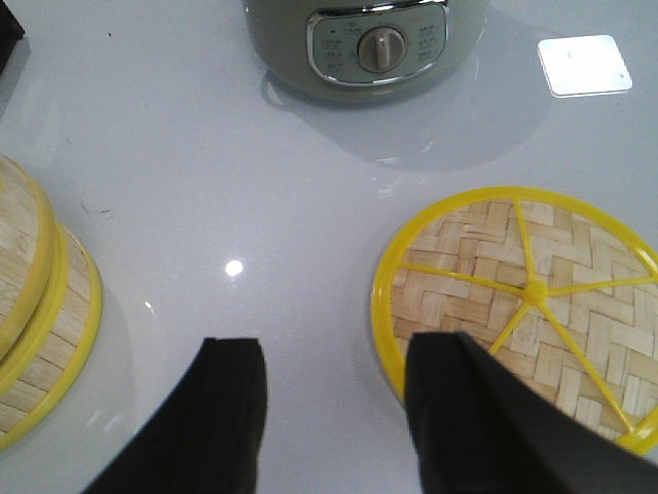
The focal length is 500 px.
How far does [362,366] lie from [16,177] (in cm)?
28.5

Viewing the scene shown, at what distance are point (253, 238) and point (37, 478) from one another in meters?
0.235

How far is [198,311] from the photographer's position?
41.5 centimetres

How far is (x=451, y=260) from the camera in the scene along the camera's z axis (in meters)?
0.383

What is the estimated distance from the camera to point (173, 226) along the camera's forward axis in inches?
18.18

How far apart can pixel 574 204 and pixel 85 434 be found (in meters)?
0.414

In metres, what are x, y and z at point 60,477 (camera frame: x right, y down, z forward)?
(-0.186, 0.169, 0.358)

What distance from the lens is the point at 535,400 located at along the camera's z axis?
0.257 feet

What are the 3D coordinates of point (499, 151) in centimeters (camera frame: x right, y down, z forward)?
(16.1, -7.7, 47.2)

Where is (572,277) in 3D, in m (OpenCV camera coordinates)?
(0.175, 0.030, 0.361)

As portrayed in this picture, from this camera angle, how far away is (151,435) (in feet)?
0.252

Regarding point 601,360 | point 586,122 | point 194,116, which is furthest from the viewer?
point 194,116

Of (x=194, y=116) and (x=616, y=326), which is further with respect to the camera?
(x=194, y=116)

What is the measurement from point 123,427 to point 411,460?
0.207 metres

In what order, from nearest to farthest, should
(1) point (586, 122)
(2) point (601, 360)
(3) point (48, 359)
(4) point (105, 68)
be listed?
(2) point (601, 360) < (3) point (48, 359) < (1) point (586, 122) < (4) point (105, 68)

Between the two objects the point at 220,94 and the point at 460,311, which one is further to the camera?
the point at 220,94

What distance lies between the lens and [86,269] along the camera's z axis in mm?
419

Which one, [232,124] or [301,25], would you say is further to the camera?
[232,124]

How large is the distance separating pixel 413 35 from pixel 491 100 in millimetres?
126

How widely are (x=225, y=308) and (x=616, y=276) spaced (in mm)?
295

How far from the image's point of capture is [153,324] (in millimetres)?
412

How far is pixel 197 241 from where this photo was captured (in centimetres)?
45.1

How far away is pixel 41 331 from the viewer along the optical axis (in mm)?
348
